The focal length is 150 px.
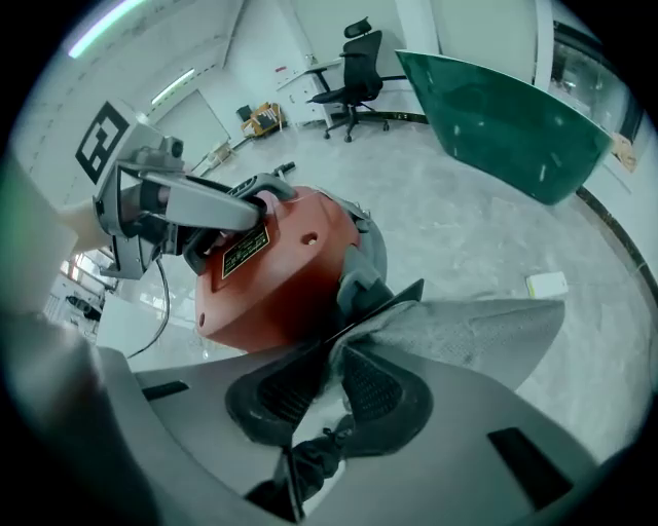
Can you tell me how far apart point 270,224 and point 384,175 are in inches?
35.47

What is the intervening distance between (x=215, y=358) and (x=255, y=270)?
2.713 feet

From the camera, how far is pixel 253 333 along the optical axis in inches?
4.31

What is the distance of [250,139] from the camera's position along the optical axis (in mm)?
3498

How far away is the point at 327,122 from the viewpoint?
4.861 feet

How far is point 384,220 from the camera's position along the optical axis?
65.3 cm

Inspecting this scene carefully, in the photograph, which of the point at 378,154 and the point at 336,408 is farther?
the point at 378,154

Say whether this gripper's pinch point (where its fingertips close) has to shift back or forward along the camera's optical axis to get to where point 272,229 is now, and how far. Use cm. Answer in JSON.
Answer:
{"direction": "forward", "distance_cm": 3.2}

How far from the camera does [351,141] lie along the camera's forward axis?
1.193m

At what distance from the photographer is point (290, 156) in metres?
1.468

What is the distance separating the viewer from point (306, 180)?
105.3 cm

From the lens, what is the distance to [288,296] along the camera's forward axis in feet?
0.343

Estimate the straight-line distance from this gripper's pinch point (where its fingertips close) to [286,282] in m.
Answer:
0.049

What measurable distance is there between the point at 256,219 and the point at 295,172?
1336mm

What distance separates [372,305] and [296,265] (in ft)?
0.228

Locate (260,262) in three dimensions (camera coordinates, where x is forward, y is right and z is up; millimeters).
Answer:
(119, -58, 2)

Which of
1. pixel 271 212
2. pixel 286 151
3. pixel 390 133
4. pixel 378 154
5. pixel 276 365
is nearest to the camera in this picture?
pixel 276 365

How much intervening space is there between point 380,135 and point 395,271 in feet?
4.410

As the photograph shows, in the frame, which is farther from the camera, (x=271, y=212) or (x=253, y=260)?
(x=271, y=212)

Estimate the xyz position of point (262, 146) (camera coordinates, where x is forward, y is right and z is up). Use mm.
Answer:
(2347, -1300, 2236)

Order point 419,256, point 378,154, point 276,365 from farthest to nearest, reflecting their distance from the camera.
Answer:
point 378,154, point 419,256, point 276,365

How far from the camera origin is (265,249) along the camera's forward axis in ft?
0.415

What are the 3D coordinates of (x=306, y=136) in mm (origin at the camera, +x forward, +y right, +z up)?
(1737, -341, 1760)

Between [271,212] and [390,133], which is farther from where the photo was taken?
[390,133]

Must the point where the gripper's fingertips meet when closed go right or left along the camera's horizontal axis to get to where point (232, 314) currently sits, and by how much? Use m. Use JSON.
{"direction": "left", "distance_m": 0.067}

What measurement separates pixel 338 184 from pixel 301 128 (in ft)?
7.394

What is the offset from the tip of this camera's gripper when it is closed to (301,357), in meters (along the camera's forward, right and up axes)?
(-0.027, -0.010, 0.001)
